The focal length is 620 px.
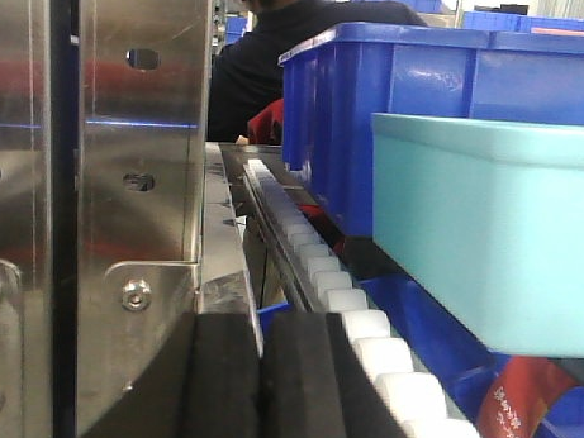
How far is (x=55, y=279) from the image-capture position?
255 mm

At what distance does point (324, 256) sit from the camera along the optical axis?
1.756 feet

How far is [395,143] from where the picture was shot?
450 millimetres

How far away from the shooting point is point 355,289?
1.515ft

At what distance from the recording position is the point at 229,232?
0.323m

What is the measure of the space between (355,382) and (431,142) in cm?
29.2

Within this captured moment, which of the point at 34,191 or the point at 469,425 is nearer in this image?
the point at 34,191

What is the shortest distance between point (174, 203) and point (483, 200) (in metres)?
0.150

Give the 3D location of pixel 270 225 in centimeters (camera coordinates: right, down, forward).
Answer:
(-2.3, 0.7, 66.1)

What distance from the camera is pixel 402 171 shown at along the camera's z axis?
17.29 inches

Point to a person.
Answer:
[270,13]

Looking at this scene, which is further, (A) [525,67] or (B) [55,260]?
(A) [525,67]

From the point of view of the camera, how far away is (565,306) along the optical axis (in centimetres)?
30.1

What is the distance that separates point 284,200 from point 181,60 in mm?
501

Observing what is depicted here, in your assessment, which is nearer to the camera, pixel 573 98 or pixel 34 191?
pixel 34 191

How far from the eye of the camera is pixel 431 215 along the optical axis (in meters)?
0.377

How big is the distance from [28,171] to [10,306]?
59mm

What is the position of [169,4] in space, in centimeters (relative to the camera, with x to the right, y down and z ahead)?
(-4.6, -8.0, 22.6)
